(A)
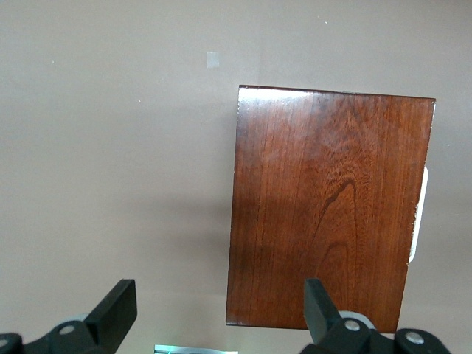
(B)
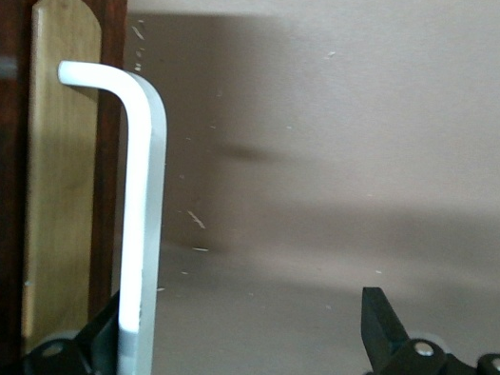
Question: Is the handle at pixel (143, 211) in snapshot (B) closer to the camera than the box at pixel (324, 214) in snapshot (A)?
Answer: yes

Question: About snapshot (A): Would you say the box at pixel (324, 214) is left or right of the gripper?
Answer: right

